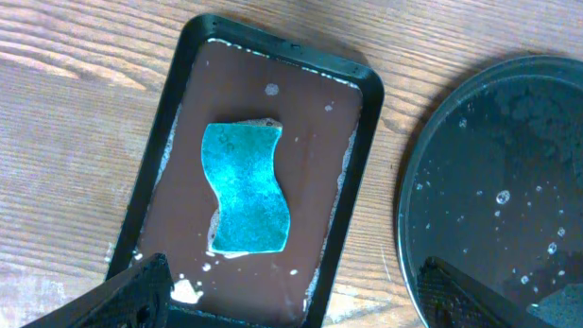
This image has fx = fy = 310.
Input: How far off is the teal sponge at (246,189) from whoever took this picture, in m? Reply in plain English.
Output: The camera sees the teal sponge at (246,189) at a depth of 0.276m.
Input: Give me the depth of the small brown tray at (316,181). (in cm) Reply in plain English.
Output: Measured from the camera, the small brown tray at (316,181) is 31.0cm away.
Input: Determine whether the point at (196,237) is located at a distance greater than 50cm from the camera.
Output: no
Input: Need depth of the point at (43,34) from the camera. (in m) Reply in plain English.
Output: The point at (43,34) sits 0.284m from the camera.
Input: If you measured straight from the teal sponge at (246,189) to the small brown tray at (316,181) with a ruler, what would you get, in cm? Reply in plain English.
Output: Straight-line distance, the teal sponge at (246,189) to the small brown tray at (316,181): 7.3cm.
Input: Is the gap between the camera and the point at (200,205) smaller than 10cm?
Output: no
